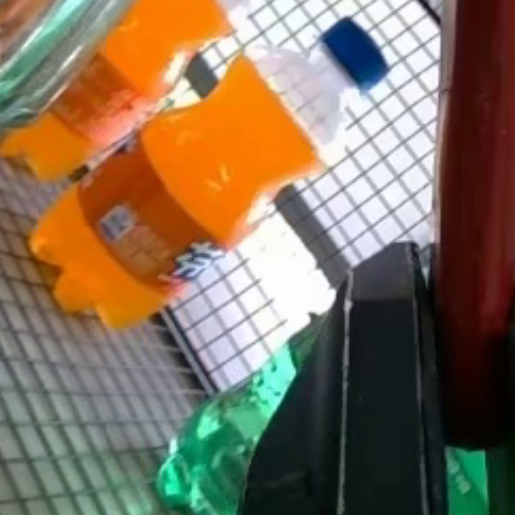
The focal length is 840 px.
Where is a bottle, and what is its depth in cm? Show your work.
Position in the image: (173, 201)
Opposite edges: (56, 297), (367, 35)
Size in pixels = sqrt((367 - 56)^2 + (297 - 35)^2) = 407 px
True size: about 16.1 cm
Distance from the camera = focal length * true size / size in pixels = 840 * 16.1 / 407 = 33.2 cm
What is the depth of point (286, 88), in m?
0.336
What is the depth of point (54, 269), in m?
0.344
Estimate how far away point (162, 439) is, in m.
0.333
